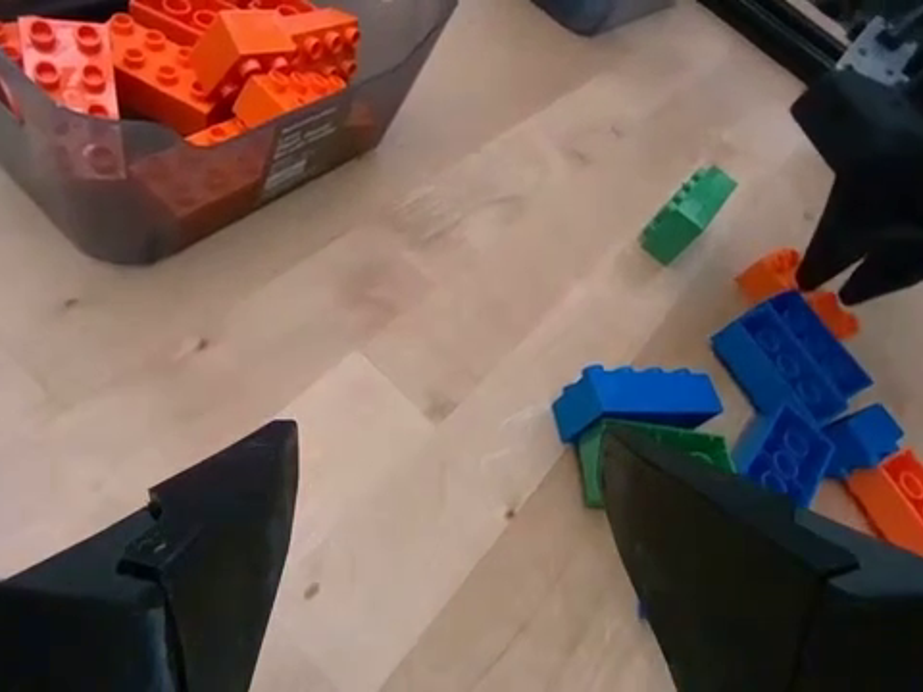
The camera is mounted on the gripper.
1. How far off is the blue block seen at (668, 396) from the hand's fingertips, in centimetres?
19.4 centimetres.
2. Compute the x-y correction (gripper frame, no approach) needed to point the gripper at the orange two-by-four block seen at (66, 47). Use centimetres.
14.7 centimetres left, then 8.8 centimetres up.
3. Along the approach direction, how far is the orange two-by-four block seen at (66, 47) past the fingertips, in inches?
7.4 inches.
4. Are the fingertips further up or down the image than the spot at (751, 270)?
Down.
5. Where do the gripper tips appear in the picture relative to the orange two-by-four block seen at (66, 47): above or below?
Below.
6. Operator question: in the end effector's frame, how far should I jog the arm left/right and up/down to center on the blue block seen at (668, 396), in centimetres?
10.9 centimetres right, then 5.4 centimetres down.
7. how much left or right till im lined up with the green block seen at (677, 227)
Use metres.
0.147 metres right.
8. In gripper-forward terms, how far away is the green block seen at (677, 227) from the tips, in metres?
0.252 metres.
